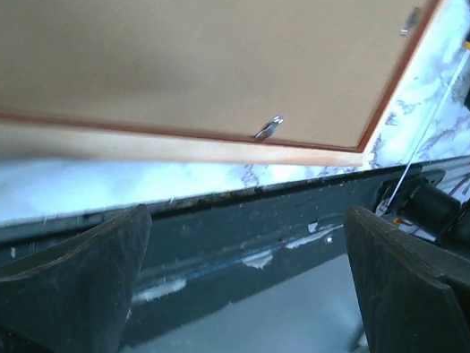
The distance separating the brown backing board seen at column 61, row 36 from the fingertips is 101 millimetres.
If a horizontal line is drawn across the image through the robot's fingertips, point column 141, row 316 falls below it.
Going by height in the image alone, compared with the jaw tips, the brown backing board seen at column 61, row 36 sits higher.
